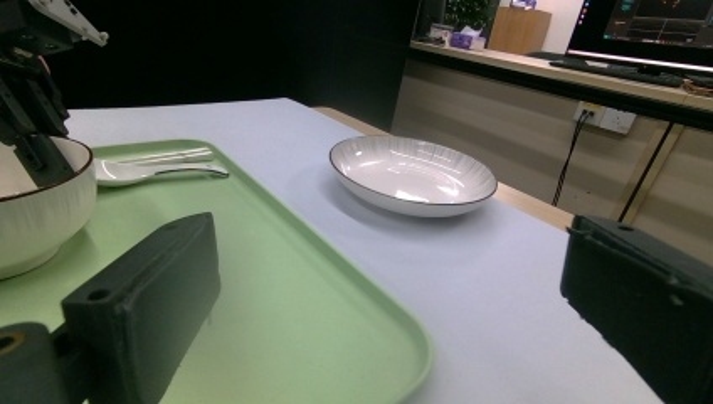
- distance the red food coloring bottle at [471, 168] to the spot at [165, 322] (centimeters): Red food coloring bottle not found.
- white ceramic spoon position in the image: [157, 169]
